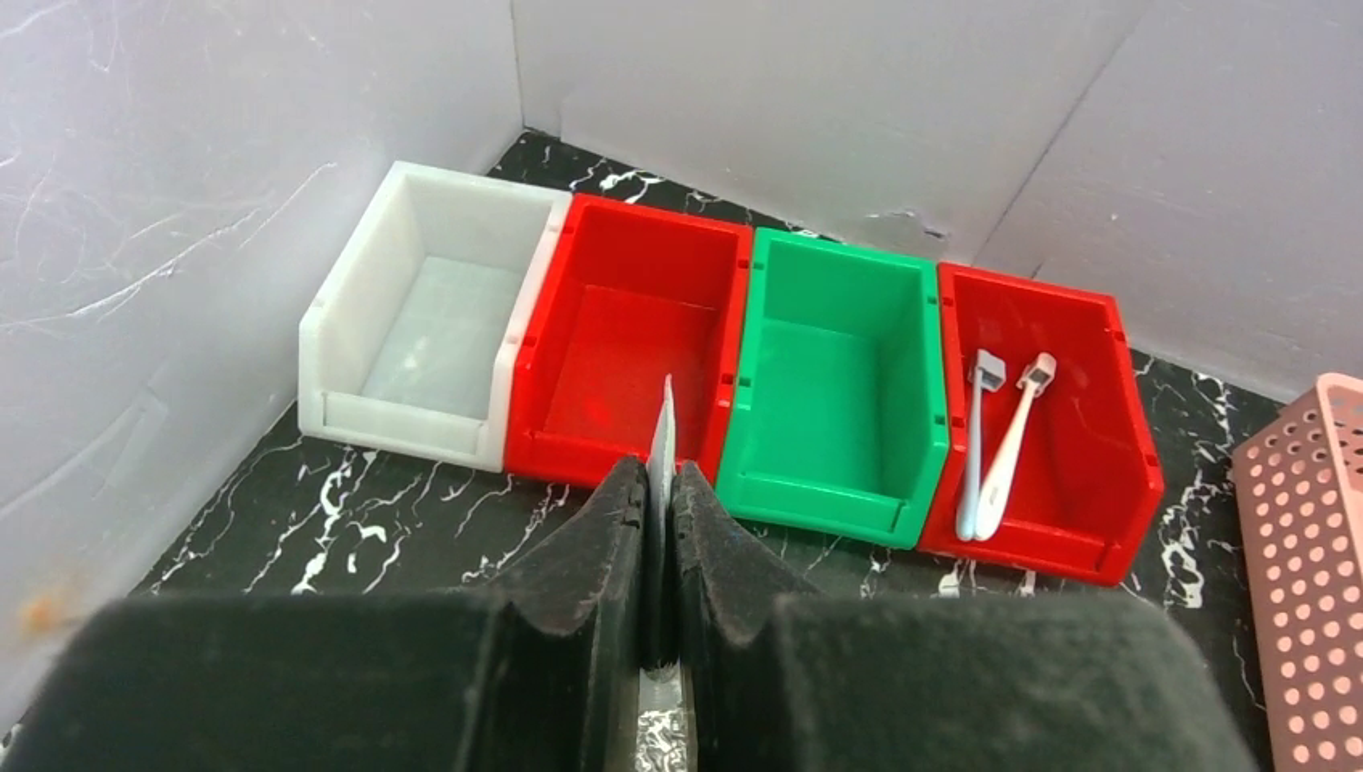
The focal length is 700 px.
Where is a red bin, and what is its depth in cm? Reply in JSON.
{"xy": [1085, 483], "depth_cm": 43.2}
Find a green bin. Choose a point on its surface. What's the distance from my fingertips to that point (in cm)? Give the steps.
Where the fingertips would meet: at (657, 475), depth: about 14.9 cm
Green bin: at (834, 446), depth: about 45.7 cm
Forward = object depth - fingertip depth = 45.7 - 14.9 = 30.8 cm
Right of the fingertips: about 11.2 cm
Down from the fingertips: about 1.7 cm
Straight-line distance = sqrt(forward^2 + right^2 + down^2) = sqrt(30.8^2 + 11.2^2 + 1.7^2) = 32.8 cm
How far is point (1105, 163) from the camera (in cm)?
45.9
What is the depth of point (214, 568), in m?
0.380
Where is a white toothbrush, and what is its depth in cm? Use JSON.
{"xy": [1039, 373], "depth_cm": 47.9}
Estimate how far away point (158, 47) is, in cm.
28.9
